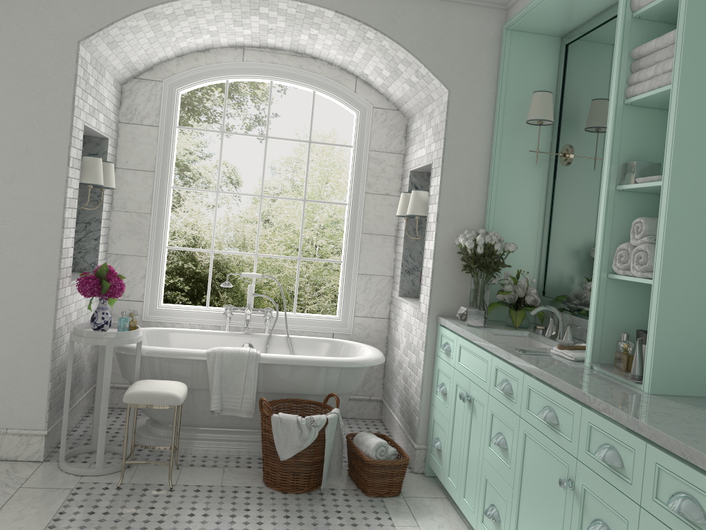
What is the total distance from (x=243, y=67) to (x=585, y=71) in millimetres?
2814

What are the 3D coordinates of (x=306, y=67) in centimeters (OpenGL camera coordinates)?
(-41, 152, -539)

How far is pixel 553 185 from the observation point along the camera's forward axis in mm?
4338

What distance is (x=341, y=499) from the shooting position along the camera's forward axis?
3.85 metres

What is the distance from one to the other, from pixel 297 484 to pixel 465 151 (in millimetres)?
2516

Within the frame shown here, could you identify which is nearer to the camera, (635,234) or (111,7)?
(635,234)

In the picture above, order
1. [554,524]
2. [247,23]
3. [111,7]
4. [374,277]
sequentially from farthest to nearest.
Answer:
[374,277] > [247,23] > [111,7] > [554,524]

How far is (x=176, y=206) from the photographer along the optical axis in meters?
10.2

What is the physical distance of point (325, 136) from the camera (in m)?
10.5

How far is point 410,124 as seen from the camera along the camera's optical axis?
542cm

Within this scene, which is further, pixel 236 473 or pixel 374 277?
pixel 374 277

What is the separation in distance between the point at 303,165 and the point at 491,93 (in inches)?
251

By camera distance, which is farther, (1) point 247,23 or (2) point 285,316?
(2) point 285,316

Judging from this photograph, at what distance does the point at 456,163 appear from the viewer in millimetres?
4366

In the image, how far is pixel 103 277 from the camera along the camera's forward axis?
13.1 ft

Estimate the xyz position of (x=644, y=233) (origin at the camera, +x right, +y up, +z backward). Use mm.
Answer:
(1273, 25, -2662)

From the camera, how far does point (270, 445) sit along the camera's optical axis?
3885mm

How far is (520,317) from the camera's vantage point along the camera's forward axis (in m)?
3.97

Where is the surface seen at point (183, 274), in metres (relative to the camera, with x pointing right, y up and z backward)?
(-2.85, -0.59, -10.24)

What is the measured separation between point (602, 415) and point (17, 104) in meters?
3.81

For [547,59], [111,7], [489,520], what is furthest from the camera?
[547,59]

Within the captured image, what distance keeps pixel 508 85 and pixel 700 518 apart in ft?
10.6

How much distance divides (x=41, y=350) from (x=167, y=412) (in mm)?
958
